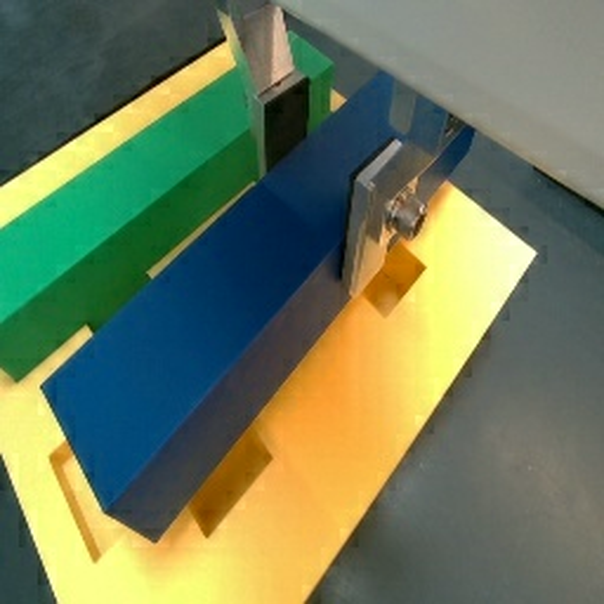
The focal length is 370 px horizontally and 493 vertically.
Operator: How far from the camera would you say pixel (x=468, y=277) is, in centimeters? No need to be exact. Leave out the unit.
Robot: 18
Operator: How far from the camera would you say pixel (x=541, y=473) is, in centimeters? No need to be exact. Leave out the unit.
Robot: 19
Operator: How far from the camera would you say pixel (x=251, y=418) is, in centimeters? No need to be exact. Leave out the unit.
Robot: 13
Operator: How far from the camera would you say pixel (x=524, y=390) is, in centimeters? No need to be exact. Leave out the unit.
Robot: 21
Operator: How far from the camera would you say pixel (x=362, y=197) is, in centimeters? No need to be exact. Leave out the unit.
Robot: 11
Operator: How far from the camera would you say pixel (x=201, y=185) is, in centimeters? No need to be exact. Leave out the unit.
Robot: 18
